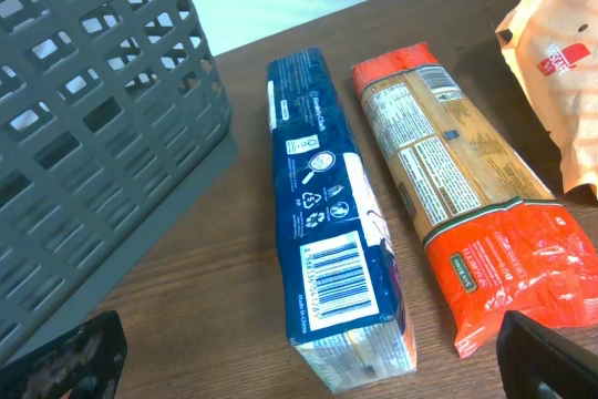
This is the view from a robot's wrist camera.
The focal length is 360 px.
Does the TCP fall short of the red packet near (463,190) after 20 centimeters along its heading? Yes or no?
Answer:
No.
Does the TCP fall short of the orange bag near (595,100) after 8.1 centimeters along its heading? Yes or no?
Answer:
Yes.
Does the TCP fall short of the blue packet near (329,232) after 21 centimeters along its heading? Yes or no?
Answer:
No.
Which way and how far, horizontally and vertically, to line the fingers up with the orange bag?
Answer:
Right by 17.2 centimeters / up by 3.5 centimeters.
What's the left-right separation from the fingertips to the red packet near (463,190)?
Answer:
Right by 9.6 centimeters.
